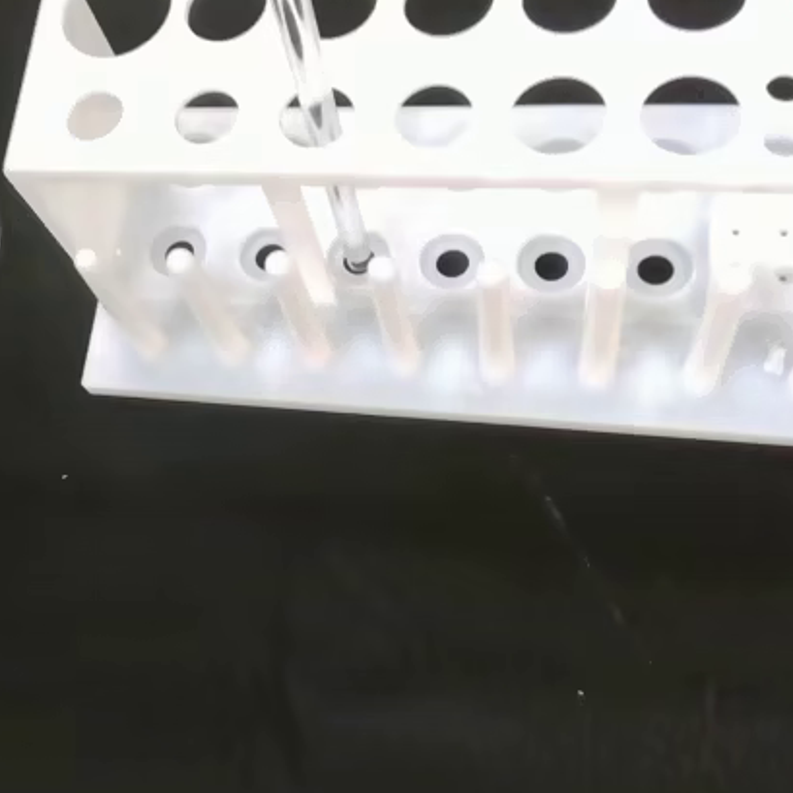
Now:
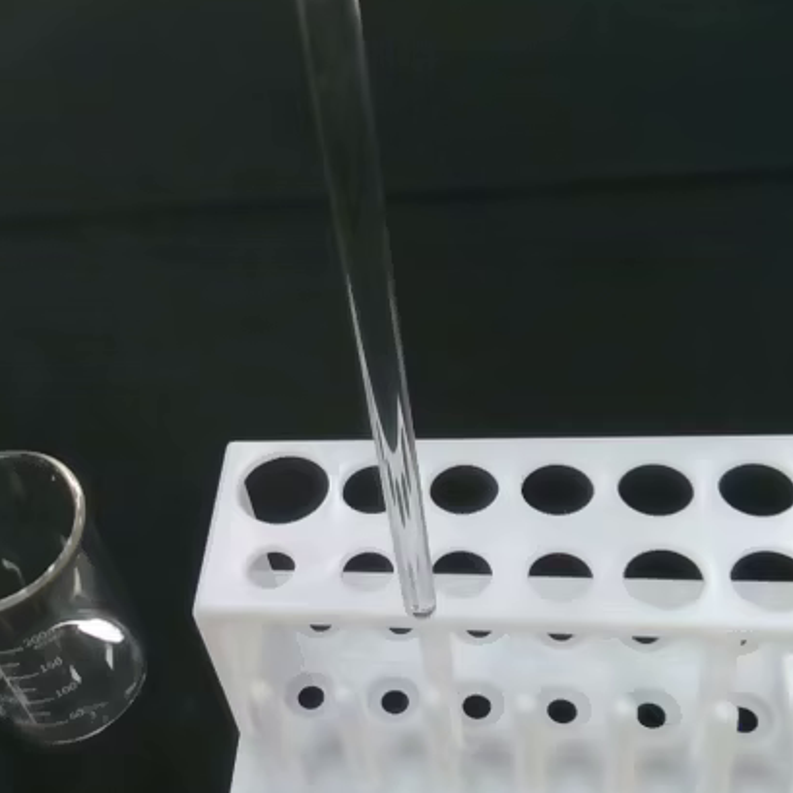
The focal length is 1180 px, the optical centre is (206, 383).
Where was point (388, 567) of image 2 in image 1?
[233, 109]
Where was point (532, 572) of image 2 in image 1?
[403, 111]
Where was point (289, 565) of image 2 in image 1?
[117, 110]
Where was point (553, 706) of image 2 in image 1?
[443, 258]
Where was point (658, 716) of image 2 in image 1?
[560, 267]
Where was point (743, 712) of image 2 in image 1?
[655, 262]
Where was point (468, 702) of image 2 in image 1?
[347, 256]
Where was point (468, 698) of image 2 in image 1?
[347, 252]
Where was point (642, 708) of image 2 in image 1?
[542, 259]
